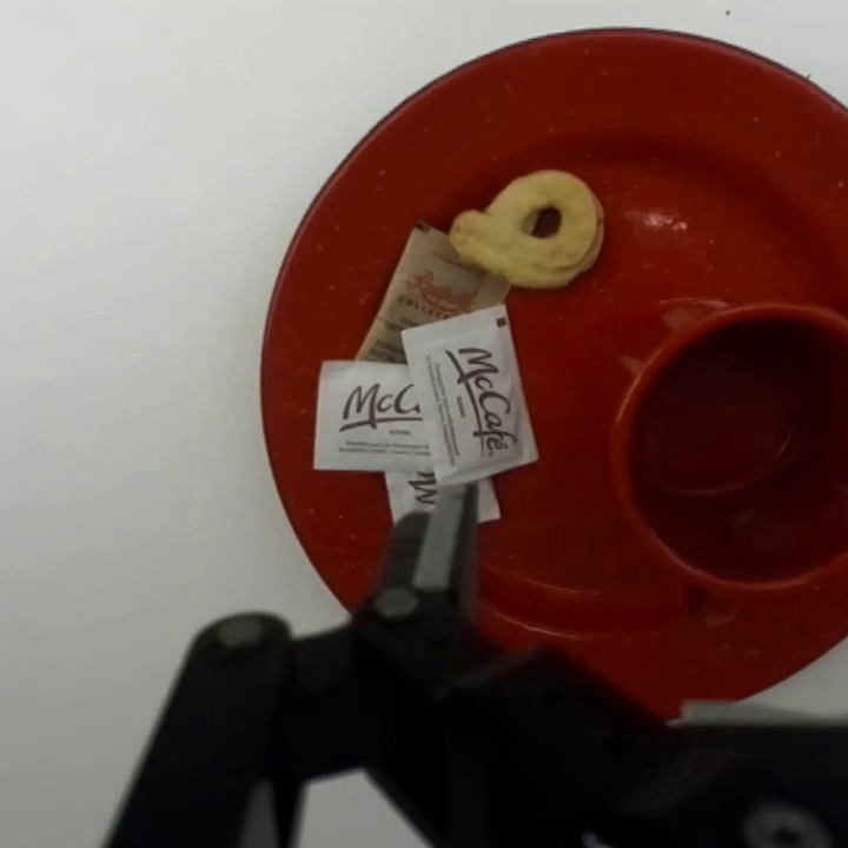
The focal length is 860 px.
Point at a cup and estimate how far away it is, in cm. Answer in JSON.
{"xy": [768, 431], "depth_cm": 33.2}
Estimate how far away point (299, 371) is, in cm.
31.1
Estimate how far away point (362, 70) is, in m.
0.311
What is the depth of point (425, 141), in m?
0.297
